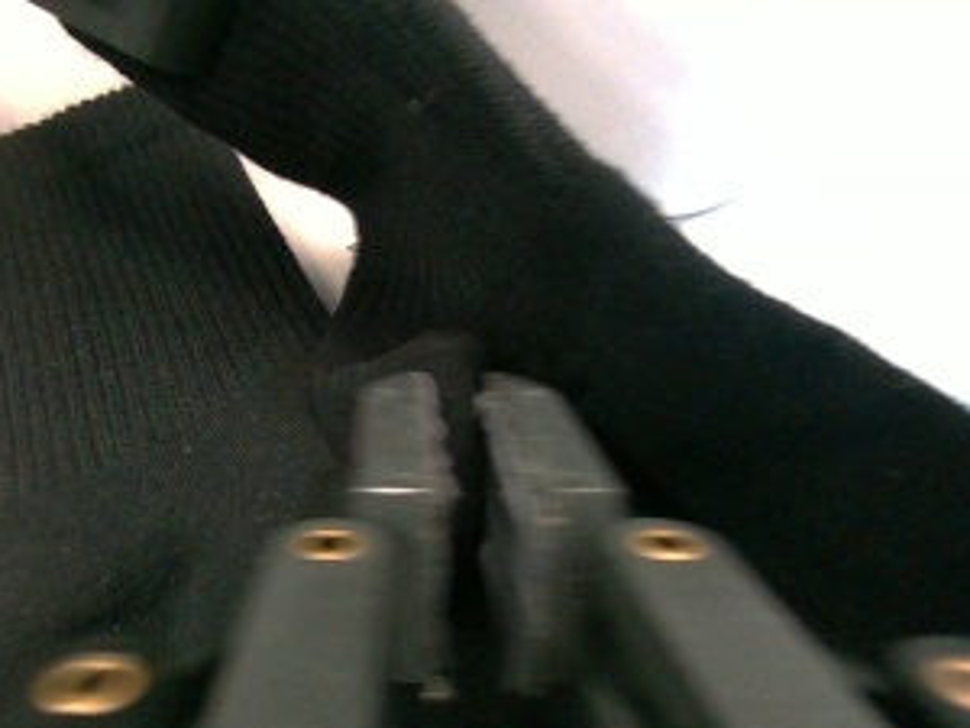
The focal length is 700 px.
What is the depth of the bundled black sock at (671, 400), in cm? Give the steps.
Real size: about 12.1 cm
Edges: (225, 52), (969, 633)
Size in the image = sqrt((969 - 225)^2 + (633 - 52)^2) = 944 px
Depth = focal length * real size / size in the image = 700 * 12.1 / 944 = 9.0 cm
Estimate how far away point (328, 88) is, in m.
0.100
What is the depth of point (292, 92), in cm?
10.1
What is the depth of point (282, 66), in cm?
9.8
